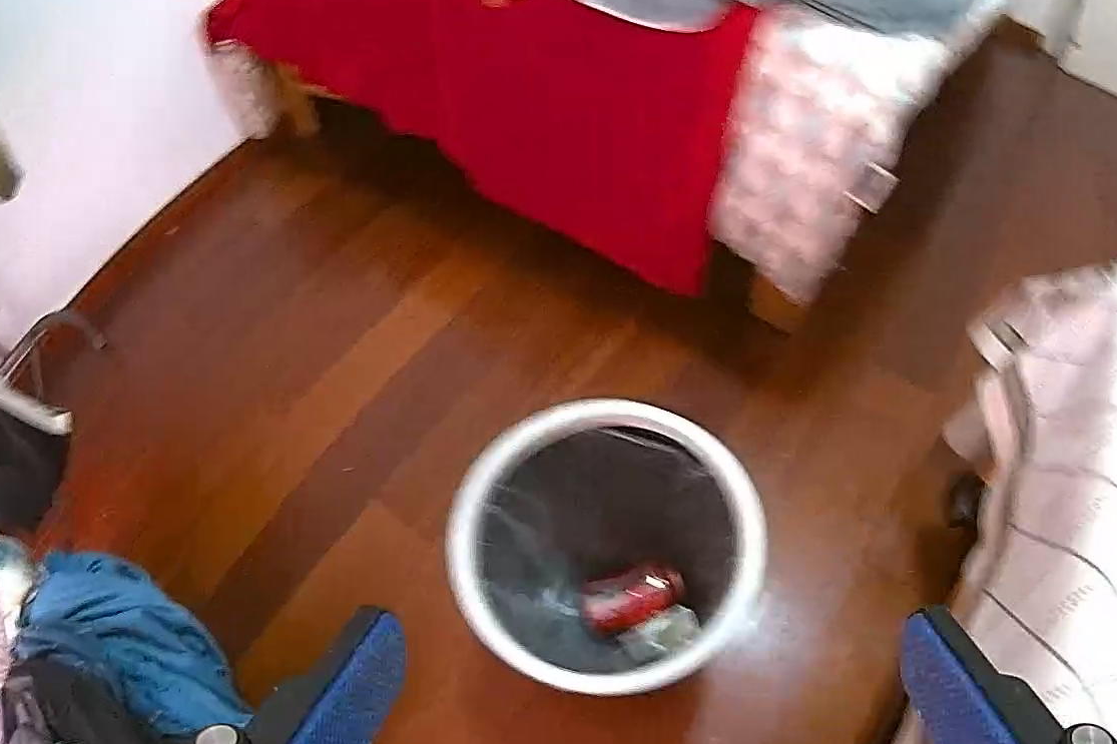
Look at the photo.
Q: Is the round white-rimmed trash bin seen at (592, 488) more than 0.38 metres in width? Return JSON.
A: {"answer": false}
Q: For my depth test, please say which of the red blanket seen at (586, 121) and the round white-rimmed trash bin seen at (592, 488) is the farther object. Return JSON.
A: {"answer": "red blanket"}
